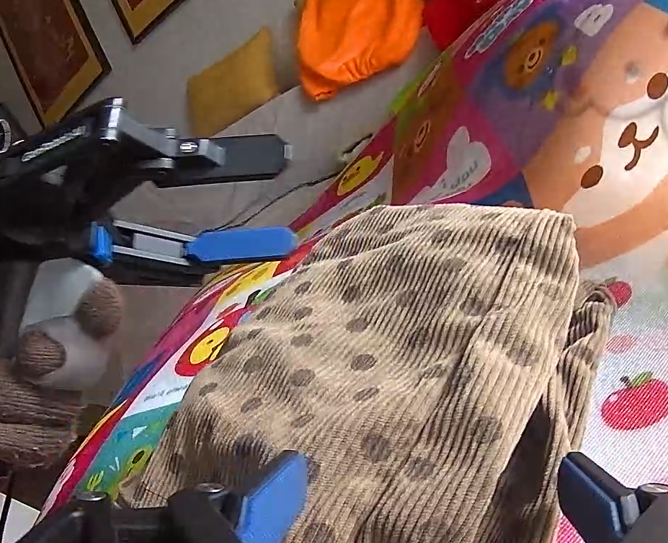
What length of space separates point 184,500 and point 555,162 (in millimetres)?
407

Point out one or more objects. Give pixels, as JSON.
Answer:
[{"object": "folded brown corduroy garment", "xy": [393, 365]}]

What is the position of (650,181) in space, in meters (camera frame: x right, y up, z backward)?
(0.194, 0.062, -0.294)

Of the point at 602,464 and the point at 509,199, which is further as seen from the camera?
the point at 509,199

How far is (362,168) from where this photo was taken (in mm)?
994

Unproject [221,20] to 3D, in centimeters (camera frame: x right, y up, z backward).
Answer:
(-39.4, 82.3, -162.0)

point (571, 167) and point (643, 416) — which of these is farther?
point (571, 167)

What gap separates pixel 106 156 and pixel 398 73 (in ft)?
3.63

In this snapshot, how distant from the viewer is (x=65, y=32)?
1.96m

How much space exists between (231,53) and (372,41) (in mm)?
654

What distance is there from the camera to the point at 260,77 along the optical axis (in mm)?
1571

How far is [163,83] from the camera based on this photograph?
1.86 metres

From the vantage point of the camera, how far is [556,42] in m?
0.44

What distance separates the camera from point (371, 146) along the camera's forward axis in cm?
102.7

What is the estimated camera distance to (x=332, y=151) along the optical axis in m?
1.34

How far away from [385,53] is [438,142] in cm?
62.3

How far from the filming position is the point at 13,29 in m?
2.12

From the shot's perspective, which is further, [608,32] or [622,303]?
[608,32]
